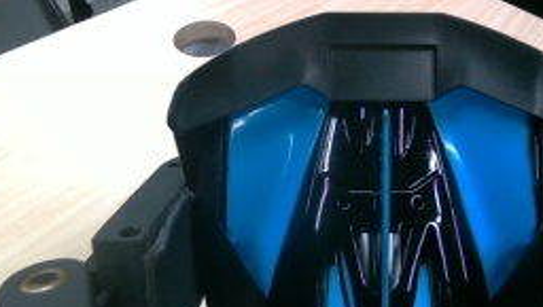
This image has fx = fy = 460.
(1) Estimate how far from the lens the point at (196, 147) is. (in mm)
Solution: About 73 mm
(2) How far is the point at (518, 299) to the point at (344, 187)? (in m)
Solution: About 0.031 m
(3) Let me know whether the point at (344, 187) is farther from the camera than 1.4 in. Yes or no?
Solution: Yes
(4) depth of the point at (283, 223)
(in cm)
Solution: About 7.2 cm
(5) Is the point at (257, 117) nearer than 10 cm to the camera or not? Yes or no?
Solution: Yes
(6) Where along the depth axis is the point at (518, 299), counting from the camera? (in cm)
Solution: About 6.5 cm
